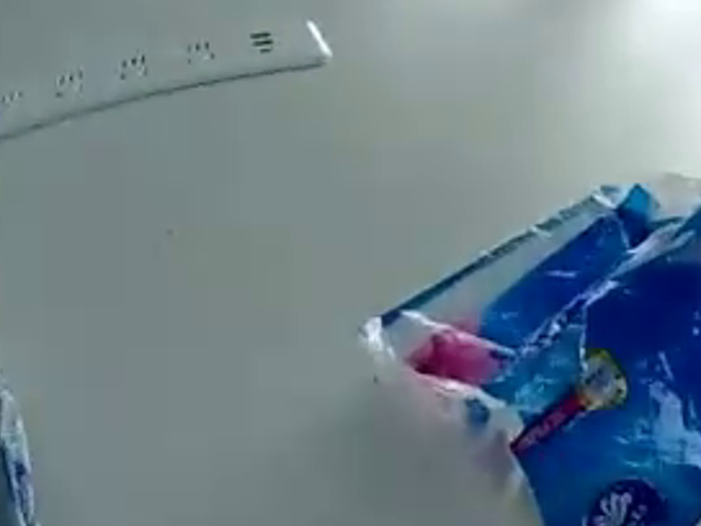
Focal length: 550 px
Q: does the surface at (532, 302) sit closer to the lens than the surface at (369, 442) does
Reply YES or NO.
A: YES
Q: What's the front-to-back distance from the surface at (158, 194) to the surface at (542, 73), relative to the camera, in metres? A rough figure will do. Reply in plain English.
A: I'd say 0.12 metres.
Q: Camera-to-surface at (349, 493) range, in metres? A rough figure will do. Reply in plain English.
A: 0.17 metres, roughly.
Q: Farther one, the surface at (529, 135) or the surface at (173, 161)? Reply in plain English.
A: The surface at (529, 135) is more distant.
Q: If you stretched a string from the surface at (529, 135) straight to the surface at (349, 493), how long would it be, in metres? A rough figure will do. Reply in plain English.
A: About 0.23 metres apart.
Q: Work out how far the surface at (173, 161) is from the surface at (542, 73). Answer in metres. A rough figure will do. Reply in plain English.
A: The distance is about 0.26 metres.
